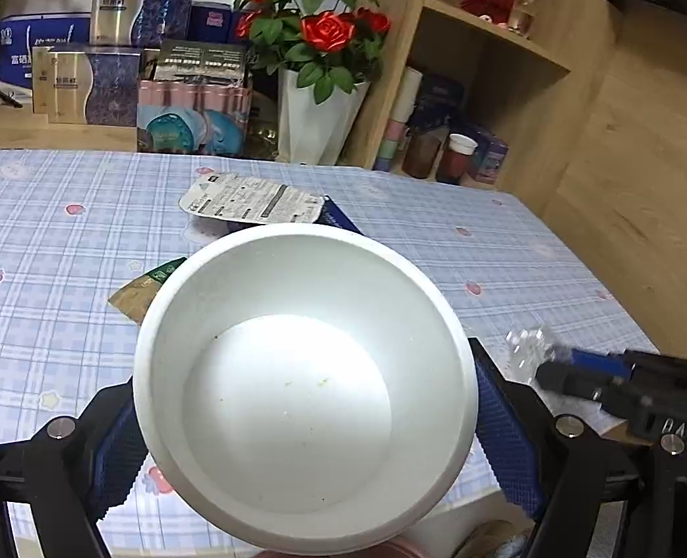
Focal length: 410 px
range to the surface at x=477, y=299 (cm): 54.6
range to the surface at x=175, y=321 (cm): 9.2
range to the surface at x=8, y=372 (cm): 26.1
range to the surface at x=142, y=238 (cm): 44.8
range to the surface at x=312, y=398 (cm): 11.3
range to the surface at x=287, y=293 (cm): 11.8
est. distance the surface at x=477, y=299 to the surface at x=272, y=142 (cm): 54.0
viewer distance to the surface at x=272, y=142 (cm): 82.0
